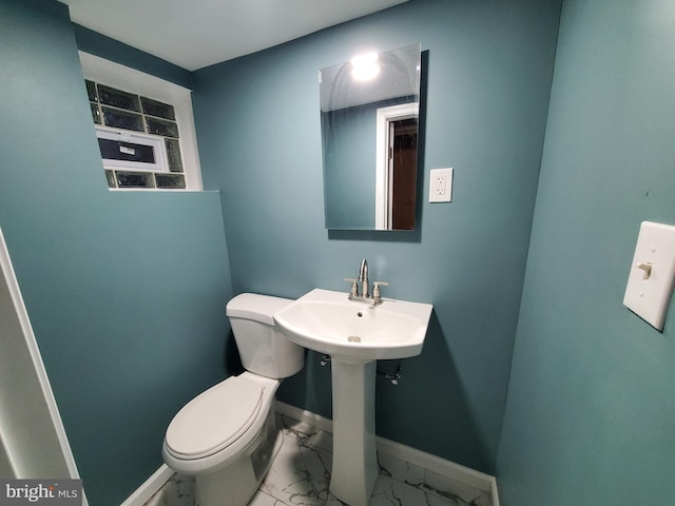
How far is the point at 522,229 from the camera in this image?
918 mm

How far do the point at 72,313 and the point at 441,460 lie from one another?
1700 mm

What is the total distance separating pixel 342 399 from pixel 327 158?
3.40 ft

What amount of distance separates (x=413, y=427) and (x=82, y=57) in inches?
86.1

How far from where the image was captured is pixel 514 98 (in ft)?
2.79

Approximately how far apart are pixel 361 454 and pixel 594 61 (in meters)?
1.46

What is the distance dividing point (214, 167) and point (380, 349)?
131cm

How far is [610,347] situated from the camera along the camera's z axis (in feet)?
1.44

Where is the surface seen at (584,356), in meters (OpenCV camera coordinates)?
(0.49, 0.21, 0.51)

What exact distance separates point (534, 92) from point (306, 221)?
3.21ft

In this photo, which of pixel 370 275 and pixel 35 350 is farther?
pixel 370 275

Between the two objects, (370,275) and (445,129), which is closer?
(445,129)

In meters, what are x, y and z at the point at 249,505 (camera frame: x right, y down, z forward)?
(-0.40, 1.14, 1.16)

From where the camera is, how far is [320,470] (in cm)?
132

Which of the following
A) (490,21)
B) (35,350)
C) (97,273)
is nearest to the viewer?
(35,350)

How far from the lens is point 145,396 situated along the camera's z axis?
1199mm

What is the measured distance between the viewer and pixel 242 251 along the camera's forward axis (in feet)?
4.96

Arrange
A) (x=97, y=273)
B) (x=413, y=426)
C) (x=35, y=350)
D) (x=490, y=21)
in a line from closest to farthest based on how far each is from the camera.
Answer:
1. (x=35, y=350)
2. (x=490, y=21)
3. (x=97, y=273)
4. (x=413, y=426)

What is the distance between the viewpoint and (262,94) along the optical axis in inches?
48.5

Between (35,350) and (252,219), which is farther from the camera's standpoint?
(252,219)

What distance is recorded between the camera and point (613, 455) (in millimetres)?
408

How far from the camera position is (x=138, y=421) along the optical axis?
1179 mm

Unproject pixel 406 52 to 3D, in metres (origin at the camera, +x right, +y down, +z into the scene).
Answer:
(0.25, -0.74, 0.94)
